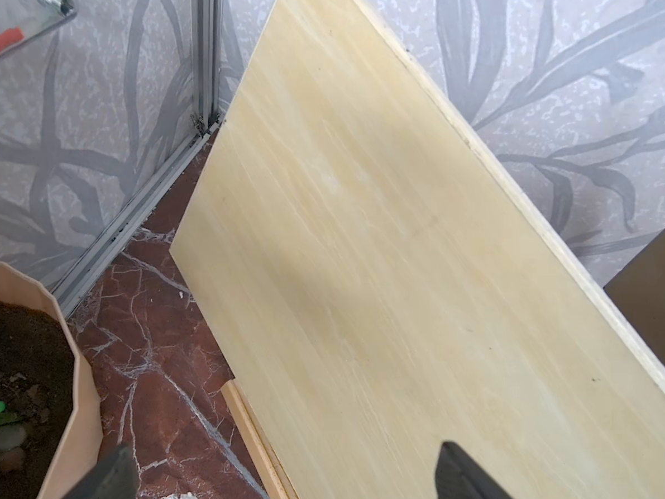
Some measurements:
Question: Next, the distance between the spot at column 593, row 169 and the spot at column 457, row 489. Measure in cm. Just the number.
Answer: 56.7

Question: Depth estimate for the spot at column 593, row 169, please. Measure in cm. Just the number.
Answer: 54.0

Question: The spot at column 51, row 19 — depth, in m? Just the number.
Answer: 0.185

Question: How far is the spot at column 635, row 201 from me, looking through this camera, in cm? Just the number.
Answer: 55.6

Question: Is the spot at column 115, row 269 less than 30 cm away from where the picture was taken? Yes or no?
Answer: no

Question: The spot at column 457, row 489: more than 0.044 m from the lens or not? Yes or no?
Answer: yes

